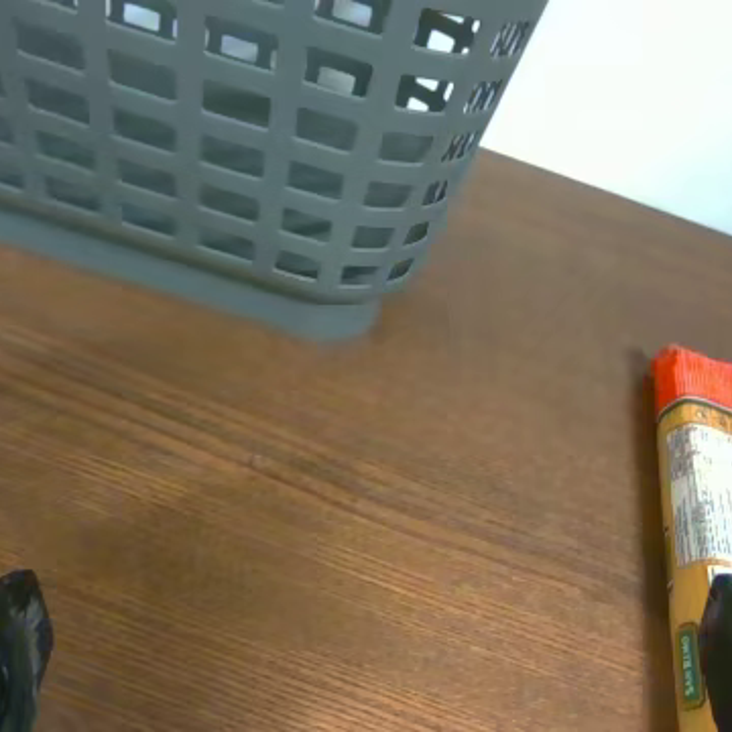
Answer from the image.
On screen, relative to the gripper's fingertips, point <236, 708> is lower.
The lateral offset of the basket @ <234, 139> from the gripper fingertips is 0.055 metres left.
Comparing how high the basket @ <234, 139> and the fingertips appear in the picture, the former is higher.
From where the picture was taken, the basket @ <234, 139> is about 0.252 metres away.
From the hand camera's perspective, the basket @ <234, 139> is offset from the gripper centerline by 0.045 metres up.
